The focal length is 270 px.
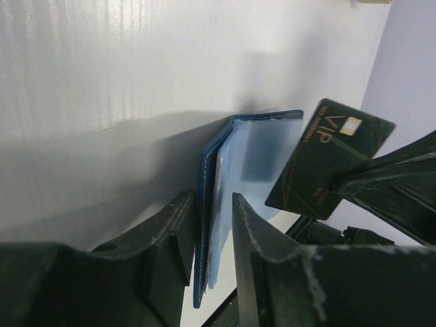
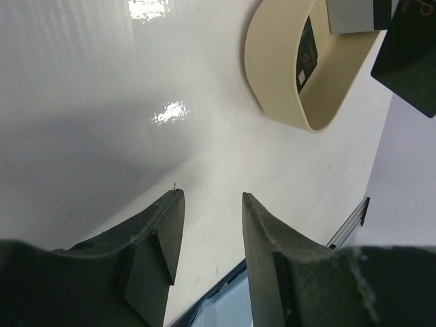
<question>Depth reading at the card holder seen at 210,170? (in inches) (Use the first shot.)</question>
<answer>about 5.6 inches</answer>
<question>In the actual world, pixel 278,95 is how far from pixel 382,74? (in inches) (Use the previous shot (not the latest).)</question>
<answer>about 22.2 inches</answer>
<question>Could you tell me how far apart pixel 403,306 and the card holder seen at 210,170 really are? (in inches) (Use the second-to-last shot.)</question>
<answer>about 4.6 inches</answer>
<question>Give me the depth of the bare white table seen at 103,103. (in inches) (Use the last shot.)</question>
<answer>about 4.8 inches</answer>
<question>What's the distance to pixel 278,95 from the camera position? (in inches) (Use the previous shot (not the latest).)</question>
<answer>about 9.5 inches</answer>
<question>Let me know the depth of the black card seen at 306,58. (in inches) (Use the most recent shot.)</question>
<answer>about 9.2 inches</answer>
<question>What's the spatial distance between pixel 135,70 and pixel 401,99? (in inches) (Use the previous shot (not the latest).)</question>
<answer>about 28.6 inches</answer>
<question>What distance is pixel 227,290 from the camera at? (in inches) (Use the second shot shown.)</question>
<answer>about 10.0 inches</answer>
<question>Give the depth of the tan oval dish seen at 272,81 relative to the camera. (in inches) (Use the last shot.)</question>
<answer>about 6.8 inches</answer>
